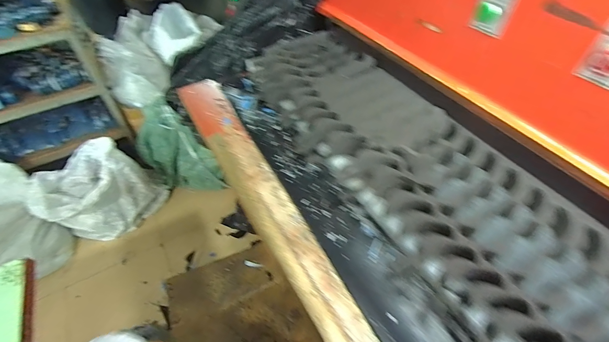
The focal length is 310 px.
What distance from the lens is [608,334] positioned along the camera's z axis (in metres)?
0.479

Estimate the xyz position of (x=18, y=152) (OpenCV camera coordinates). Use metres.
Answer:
(-1.338, -0.084, 1.445)

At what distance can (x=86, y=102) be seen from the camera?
1525 millimetres

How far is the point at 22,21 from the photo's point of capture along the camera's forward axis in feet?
4.076

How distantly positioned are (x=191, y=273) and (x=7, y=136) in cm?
103.2

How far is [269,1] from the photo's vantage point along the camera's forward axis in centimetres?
101.1

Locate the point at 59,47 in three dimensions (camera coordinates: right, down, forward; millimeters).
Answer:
(-1276, -642, 1612)

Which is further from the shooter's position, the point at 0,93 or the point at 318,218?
the point at 0,93

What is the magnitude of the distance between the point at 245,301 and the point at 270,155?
0.861 meters

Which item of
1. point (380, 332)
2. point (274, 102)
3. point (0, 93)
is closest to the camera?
point (380, 332)

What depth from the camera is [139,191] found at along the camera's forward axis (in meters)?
1.686

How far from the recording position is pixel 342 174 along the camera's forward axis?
66.5 cm

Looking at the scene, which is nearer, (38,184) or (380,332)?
(380,332)

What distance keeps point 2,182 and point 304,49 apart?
1419mm

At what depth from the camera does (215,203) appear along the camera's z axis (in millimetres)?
1801

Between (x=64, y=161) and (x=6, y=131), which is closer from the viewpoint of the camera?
(x=6, y=131)

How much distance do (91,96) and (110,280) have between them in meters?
0.918

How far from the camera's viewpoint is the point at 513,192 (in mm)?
623

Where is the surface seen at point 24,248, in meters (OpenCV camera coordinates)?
(-1.208, 0.333, 1.337)

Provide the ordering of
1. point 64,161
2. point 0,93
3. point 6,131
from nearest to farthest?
point 0,93
point 6,131
point 64,161

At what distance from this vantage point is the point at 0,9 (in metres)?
1.231

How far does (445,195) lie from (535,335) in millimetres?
286

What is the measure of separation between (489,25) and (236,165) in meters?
0.598
